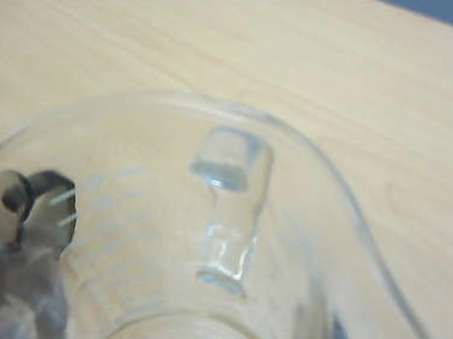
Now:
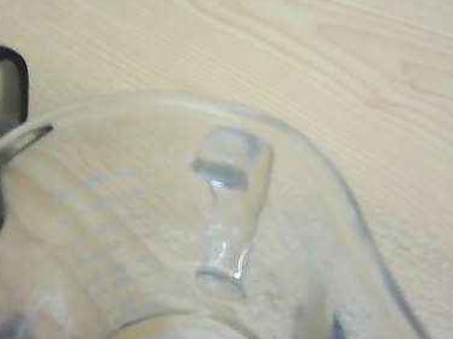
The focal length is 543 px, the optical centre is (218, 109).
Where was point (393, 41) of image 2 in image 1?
[381, 158]
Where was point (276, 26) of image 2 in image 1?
[279, 135]
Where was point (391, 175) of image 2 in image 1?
[361, 298]
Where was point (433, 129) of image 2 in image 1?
[403, 254]
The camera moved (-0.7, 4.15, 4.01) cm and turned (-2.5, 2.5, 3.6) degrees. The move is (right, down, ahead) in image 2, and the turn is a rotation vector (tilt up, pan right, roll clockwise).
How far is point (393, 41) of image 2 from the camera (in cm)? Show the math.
Match in image 1: (381, 158)
Lens distortion: small
With the camera's turn undone = (381, 158) rotated by (2.5, -2.5, -3.6) degrees = (357, 124)
Disparity in y = 124 - 41 = 83 px
Pixels from centre = 124 - 109 = 15 px
Depth = (focal length * move down - pixels from centre * move ahead) / disparity = (543 * 4.15 - 15 * 4.01) / 83 = (2253.45 - 60.15) / 83 = 2193.3 / 83 = 26.4 cm
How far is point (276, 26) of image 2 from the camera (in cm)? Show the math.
Match in image 1: (279, 135)
Lens distortion: small
With the camera's turn undone = (279, 135) rotated by (2.5, -2.5, -3.6) degrees = (256, 108)
Disparity in y = 108 - 26 = 82 px
Pixels from centre = 108 - 109 = -1 px
Depth = (focal length * move down - pixels from centre * move ahead) / disparity = (543 * 4.15 - (-1) * 4.01) / 82 = (2253.45 - (-4.01)) / 82 = 2257.46 / 82 = 27.5 cm
